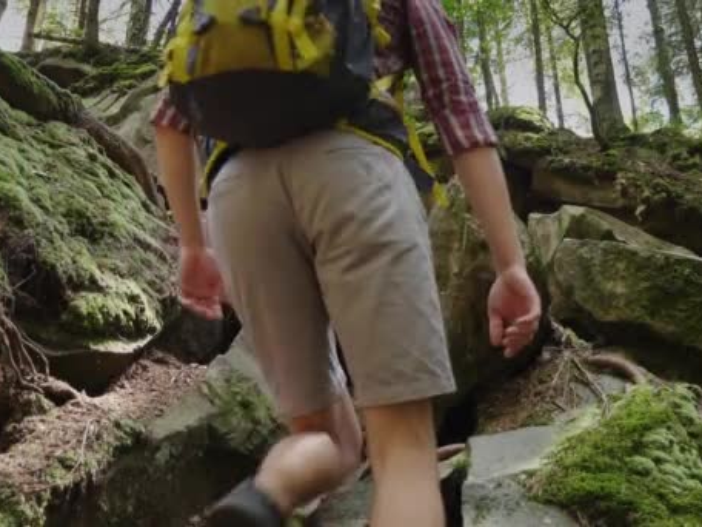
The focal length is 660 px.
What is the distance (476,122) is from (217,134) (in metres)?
0.62

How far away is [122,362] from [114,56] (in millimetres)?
8599

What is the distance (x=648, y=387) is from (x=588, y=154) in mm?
6901

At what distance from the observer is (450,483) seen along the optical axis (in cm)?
288

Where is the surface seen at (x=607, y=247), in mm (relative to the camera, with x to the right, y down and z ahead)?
(1591, -100, 4160)

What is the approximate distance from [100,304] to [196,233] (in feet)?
4.94

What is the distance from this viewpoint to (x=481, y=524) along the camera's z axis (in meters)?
2.40

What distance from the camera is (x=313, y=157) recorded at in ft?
4.73

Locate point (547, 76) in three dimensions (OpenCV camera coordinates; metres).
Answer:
(8.27, -7.89, 28.16)

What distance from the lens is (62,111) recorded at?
15.7 ft

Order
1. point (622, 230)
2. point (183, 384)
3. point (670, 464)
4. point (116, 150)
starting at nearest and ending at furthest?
1. point (670, 464)
2. point (183, 384)
3. point (116, 150)
4. point (622, 230)

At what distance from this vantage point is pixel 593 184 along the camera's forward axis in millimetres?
8987

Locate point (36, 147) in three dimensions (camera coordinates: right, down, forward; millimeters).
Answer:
(-1934, -714, 3997)

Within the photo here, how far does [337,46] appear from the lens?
137 centimetres

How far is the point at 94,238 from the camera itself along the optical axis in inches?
140

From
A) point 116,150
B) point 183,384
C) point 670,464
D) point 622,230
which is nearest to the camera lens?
point 670,464

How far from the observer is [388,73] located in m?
1.66

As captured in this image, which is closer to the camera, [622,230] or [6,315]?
[6,315]

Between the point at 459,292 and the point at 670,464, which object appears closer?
the point at 670,464

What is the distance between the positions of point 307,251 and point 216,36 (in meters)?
0.51

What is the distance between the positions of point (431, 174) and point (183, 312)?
2.44 meters

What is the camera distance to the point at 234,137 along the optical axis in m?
1.47
